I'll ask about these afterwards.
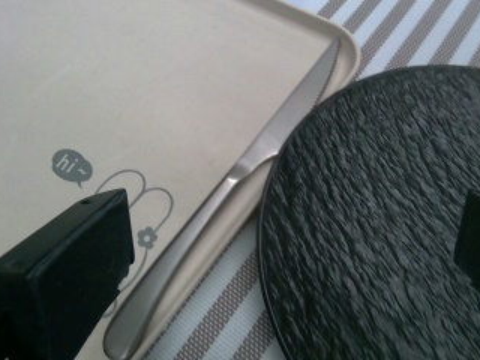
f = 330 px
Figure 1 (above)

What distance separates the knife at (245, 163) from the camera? About 199 millimeters.
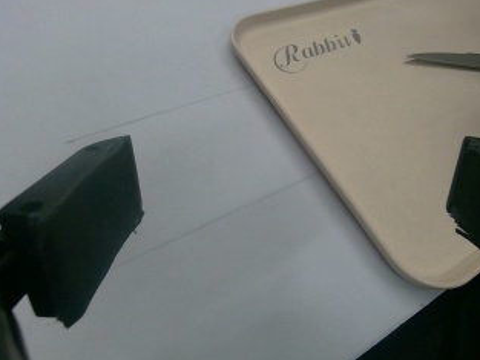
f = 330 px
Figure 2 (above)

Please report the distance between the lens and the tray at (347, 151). About 237 millimeters.
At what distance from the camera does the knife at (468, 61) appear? About 302 millimeters.
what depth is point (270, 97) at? About 251 millimeters.
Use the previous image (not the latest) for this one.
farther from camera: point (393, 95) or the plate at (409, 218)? Point (393, 95).
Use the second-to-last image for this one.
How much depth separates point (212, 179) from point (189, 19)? About 60 millimeters.
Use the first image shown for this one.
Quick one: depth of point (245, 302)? About 167 millimeters.
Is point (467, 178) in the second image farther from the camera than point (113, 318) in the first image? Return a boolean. False
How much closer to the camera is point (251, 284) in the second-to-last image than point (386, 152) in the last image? 69 millimeters.
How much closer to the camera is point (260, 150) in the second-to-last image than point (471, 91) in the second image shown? 81 millimeters.
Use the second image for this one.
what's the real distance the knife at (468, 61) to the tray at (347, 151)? About 183 millimeters.
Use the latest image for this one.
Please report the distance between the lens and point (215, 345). About 170 millimeters.
